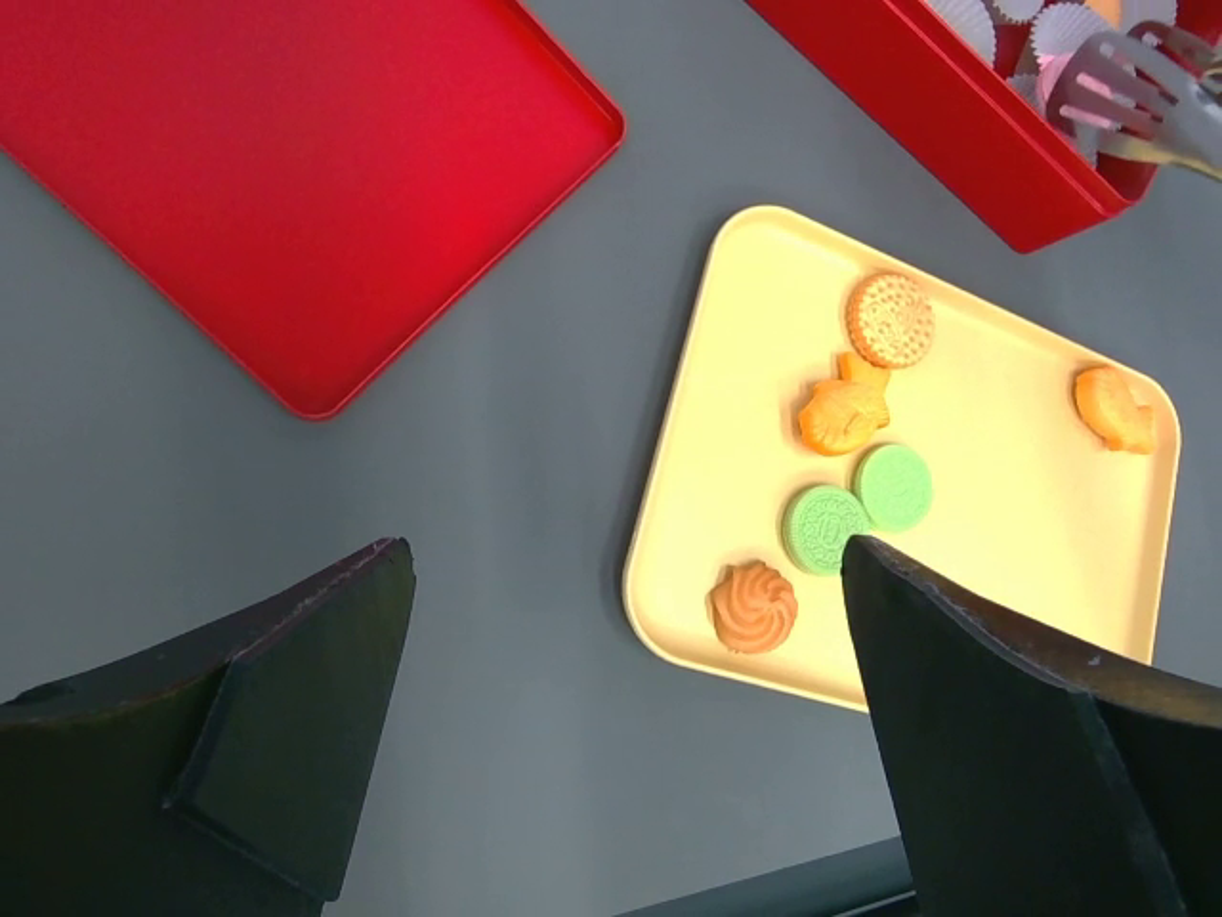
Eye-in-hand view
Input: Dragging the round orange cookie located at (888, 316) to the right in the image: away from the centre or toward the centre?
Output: away from the centre
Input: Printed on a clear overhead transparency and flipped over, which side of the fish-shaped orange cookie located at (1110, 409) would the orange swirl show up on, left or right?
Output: right
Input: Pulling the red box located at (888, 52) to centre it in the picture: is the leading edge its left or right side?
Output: left
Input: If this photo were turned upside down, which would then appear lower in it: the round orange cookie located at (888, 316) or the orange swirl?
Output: the round orange cookie
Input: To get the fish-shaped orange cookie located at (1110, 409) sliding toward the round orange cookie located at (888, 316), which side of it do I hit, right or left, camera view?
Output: right
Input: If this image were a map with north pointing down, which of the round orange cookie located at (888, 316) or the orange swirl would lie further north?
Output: the orange swirl
